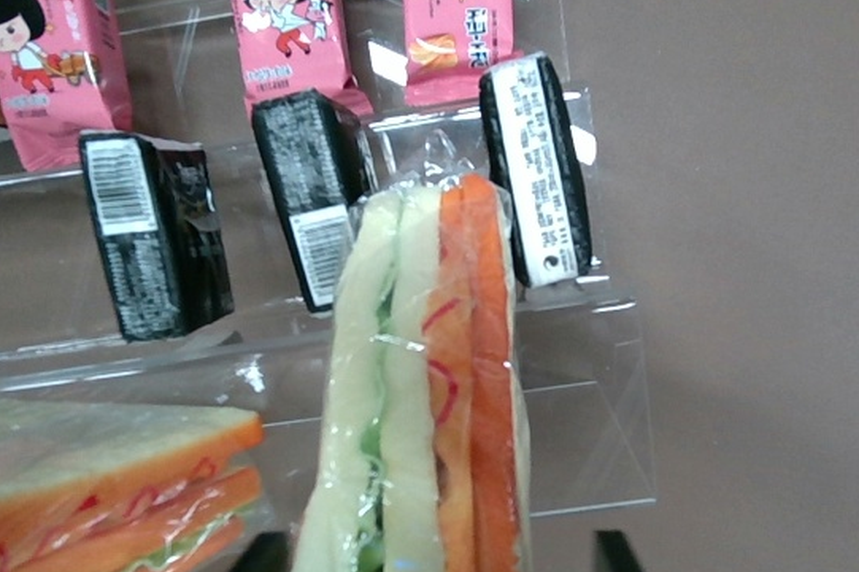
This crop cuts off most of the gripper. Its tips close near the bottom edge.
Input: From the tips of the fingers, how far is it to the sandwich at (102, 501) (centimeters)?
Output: about 9.5 centimeters
